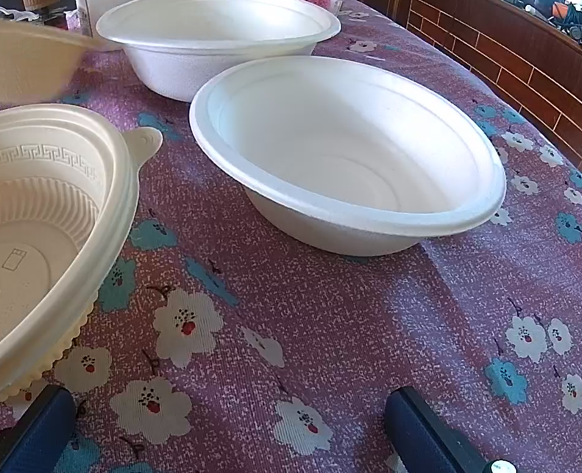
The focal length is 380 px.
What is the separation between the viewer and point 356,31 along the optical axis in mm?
373

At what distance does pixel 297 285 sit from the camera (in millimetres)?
139

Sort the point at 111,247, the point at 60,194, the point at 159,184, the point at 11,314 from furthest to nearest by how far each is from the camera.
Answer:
the point at 159,184
the point at 60,194
the point at 11,314
the point at 111,247

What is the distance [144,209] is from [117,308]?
0.050 meters

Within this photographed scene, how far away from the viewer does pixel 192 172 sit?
0.177 metres

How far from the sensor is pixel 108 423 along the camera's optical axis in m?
0.094

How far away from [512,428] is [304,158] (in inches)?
5.95

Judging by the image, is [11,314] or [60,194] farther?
[60,194]

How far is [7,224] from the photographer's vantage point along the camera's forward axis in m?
0.141

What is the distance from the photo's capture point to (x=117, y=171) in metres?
0.102

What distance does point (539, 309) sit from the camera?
0.150 meters

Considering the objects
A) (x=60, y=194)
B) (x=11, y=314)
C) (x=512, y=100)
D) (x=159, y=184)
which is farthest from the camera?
(x=512, y=100)

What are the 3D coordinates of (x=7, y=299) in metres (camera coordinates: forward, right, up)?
(0.116, -0.112, -0.023)

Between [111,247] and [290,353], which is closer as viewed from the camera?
[111,247]

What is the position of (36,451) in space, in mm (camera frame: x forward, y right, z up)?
(66, -63, -53)

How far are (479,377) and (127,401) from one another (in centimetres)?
12.6

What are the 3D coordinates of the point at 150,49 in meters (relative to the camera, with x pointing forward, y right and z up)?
(0.166, -0.067, 0.099)

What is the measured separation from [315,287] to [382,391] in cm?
4.6

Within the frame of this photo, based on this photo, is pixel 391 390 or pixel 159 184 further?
pixel 159 184

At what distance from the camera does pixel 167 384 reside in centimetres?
10.6

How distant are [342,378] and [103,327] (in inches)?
3.33

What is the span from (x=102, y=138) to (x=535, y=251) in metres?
0.216

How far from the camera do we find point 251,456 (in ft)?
0.309
